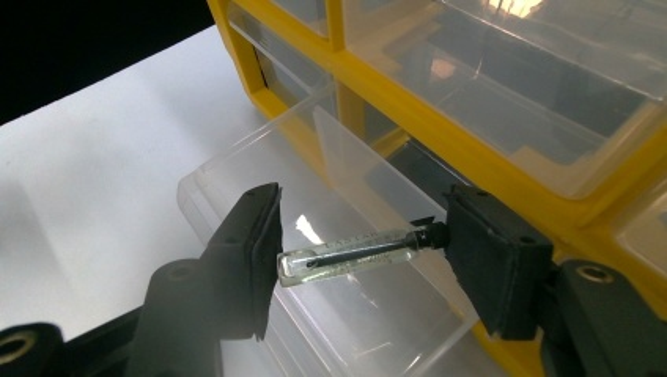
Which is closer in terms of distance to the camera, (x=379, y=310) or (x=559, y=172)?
(x=559, y=172)

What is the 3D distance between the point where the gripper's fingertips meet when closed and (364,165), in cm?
6.2

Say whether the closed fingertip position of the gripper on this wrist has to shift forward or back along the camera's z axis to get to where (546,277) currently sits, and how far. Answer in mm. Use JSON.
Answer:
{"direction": "back", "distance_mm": 44}

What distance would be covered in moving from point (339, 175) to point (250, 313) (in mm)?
144

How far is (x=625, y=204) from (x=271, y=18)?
18.0 cm

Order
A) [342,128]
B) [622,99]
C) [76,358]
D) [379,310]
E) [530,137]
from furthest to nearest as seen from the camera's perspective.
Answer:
[379,310], [342,128], [530,137], [622,99], [76,358]

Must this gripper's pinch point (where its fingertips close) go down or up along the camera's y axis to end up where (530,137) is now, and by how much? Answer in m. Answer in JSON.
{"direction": "up", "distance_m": 0.023}

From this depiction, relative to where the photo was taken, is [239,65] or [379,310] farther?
[239,65]

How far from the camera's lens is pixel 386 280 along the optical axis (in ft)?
0.717

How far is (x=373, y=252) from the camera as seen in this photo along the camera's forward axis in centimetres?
8.3

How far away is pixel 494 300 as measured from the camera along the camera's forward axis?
2.88 inches

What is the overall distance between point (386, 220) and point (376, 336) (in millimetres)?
69

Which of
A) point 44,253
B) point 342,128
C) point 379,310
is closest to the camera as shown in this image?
point 342,128

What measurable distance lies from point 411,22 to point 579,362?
0.117 m

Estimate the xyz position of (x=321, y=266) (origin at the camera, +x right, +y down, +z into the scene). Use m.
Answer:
(-0.003, 0.019, 0.082)

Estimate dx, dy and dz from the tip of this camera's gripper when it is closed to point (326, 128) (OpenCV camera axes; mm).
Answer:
(-12, -38, 64)

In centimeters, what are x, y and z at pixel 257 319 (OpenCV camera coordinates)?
(-1.6, 2.8, 7.3)

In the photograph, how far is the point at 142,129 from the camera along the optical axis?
32.2 cm

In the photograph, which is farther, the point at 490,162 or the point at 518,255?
the point at 490,162

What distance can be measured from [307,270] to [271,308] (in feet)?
0.491

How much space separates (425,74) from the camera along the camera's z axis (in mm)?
132

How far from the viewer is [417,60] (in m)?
0.133

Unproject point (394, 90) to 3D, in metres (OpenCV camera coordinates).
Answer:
(0.026, -0.042, 0.146)

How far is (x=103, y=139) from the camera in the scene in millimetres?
320

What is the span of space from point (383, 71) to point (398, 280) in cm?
13.1

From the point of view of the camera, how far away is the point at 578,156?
0.098 metres

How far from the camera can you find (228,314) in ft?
0.228
